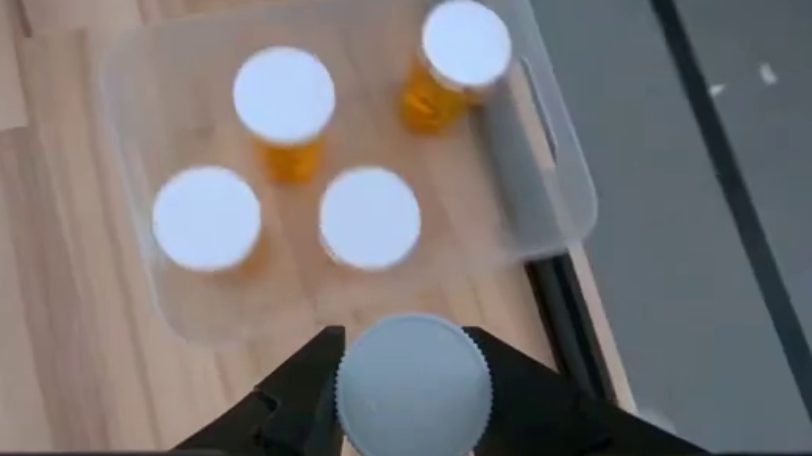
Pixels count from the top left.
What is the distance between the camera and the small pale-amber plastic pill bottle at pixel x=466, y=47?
24.1 centimeters from the camera.

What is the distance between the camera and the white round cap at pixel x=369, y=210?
22.2 centimeters from the camera.

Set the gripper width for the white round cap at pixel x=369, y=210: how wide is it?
Roughly 4.4 centimeters.

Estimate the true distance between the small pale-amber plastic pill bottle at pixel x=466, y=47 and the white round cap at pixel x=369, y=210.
It comes to 9.4 centimeters.

